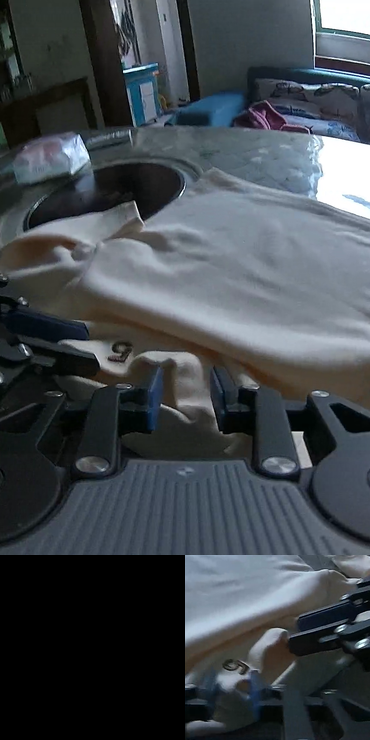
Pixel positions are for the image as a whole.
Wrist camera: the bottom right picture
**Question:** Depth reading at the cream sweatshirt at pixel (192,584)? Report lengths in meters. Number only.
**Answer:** 0.256

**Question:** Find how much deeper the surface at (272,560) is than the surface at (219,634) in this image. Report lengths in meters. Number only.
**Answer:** 0.124

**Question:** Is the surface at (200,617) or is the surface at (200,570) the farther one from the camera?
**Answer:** surface at (200,570)

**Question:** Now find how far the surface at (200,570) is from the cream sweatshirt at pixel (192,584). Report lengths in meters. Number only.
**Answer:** 0.031

